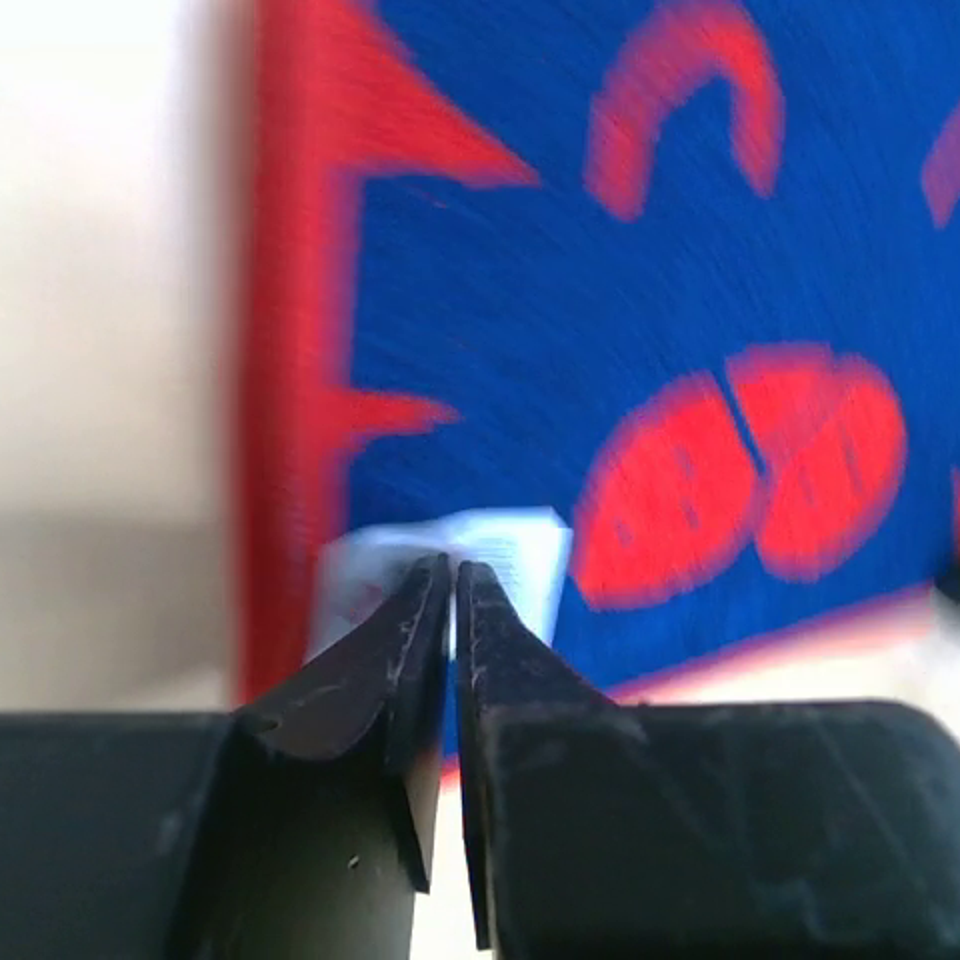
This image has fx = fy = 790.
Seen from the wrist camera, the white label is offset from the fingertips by 16 millimeters to the right.
